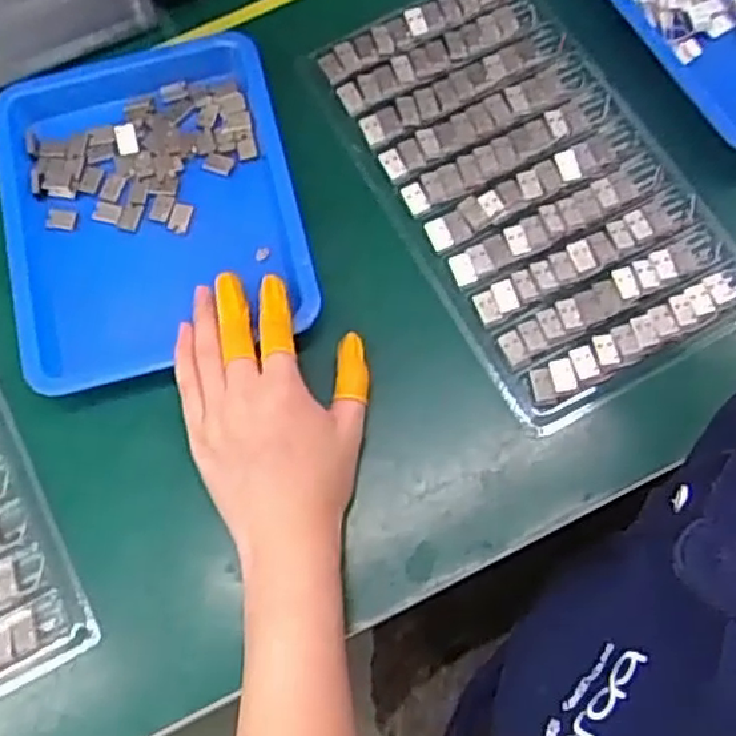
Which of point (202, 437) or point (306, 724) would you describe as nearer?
point (306, 724)

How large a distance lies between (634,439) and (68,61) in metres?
0.435

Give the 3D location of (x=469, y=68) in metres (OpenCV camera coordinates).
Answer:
(0.065, -0.192, 0.568)

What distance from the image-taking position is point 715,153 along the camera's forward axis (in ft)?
1.781

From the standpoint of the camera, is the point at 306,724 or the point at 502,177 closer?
the point at 306,724

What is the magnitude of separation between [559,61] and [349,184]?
154 millimetres

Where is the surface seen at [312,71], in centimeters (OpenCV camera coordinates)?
(-3.7, -19.7, 58.6)

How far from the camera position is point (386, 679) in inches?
25.27

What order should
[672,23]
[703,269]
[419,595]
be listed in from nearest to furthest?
[419,595]
[703,269]
[672,23]

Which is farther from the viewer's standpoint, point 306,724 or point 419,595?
point 419,595

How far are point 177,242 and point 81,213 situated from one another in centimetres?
6.5

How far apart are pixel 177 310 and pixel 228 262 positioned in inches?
1.69

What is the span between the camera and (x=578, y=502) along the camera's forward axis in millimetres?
480

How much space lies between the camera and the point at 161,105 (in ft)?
1.889

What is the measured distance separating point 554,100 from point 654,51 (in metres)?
0.074

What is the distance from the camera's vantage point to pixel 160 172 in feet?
1.819

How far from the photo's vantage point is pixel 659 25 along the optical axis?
0.568 metres

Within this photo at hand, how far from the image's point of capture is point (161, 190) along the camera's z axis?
1.803 ft

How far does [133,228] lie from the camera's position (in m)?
0.545

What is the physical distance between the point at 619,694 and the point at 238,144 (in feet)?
1.335

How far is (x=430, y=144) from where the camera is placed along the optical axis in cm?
55.3

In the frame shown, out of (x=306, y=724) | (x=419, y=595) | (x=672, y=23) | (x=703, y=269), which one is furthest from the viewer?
(x=672, y=23)

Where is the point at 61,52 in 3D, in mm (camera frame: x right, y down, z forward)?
(-203, -209, 582)
